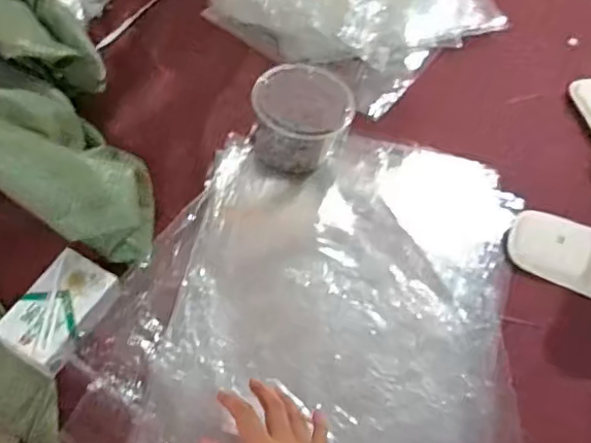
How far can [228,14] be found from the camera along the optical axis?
30.79 inches

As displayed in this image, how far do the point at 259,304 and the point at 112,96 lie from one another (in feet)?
1.10

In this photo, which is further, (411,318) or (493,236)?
(493,236)

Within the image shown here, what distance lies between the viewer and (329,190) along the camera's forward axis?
0.69m

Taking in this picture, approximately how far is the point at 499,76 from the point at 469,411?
17.47 inches

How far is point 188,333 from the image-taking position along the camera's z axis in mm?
575

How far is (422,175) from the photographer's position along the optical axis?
2.335ft

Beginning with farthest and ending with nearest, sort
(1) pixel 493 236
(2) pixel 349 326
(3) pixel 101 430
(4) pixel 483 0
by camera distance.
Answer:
(4) pixel 483 0 → (1) pixel 493 236 → (2) pixel 349 326 → (3) pixel 101 430

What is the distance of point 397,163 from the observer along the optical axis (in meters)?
0.72

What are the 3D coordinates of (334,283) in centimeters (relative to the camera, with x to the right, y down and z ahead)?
(4.0, 6.5, 62.6)

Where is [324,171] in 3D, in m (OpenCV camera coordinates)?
(0.033, -0.058, 0.704)

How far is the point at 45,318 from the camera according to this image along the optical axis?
535 mm

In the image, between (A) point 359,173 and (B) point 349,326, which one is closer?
(B) point 349,326

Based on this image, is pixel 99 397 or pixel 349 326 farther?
pixel 349 326

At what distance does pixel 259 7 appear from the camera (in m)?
0.77

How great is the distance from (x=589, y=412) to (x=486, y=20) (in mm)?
529

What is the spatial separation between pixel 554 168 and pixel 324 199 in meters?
0.29

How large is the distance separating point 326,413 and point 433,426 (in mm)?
101

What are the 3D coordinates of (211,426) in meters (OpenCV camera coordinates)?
(-0.076, 0.187, 0.533)

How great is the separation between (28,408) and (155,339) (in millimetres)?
130

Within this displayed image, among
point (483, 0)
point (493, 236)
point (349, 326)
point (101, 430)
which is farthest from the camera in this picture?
point (483, 0)

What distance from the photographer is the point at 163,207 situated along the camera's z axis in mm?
639

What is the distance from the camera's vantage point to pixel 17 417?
0.52 meters
